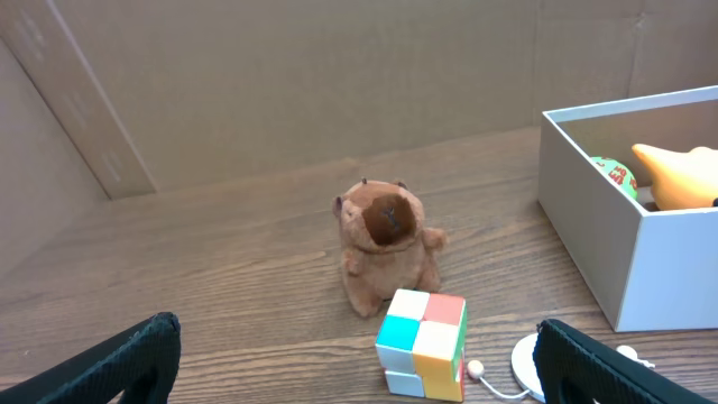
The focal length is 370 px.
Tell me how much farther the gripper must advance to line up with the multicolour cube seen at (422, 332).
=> 10.0 cm
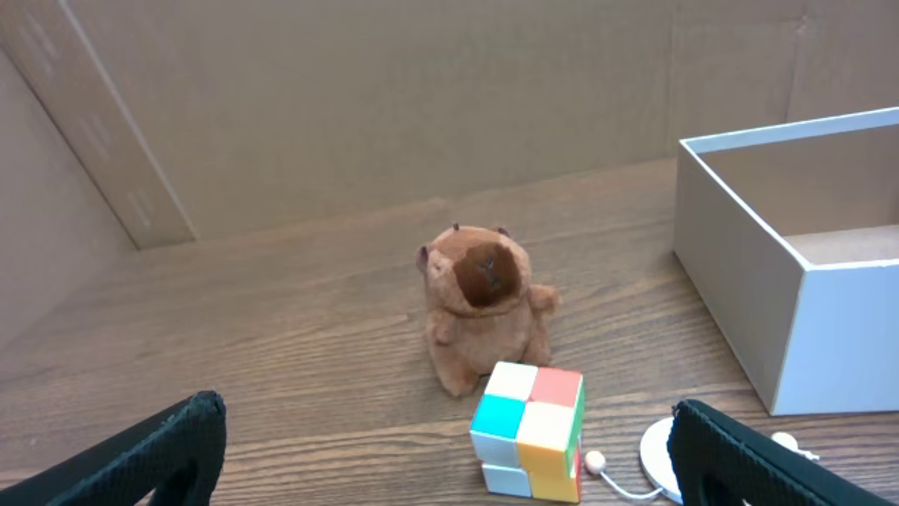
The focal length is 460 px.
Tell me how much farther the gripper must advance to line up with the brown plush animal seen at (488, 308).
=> 16.5 cm
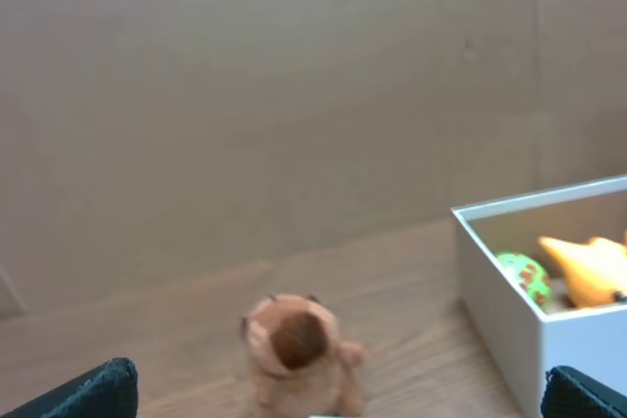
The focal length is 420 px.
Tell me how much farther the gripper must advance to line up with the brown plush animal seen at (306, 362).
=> 15.0 cm
